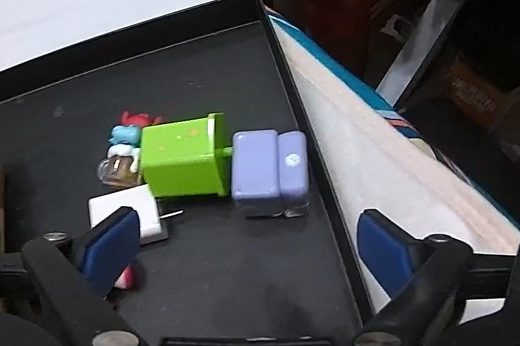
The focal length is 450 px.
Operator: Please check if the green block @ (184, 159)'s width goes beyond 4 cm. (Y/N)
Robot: Y
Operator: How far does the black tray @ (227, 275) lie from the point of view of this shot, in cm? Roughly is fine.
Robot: 27 cm
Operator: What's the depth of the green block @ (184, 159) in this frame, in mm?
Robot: 263 mm
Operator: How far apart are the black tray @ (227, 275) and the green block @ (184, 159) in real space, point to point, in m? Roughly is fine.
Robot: 0.08 m
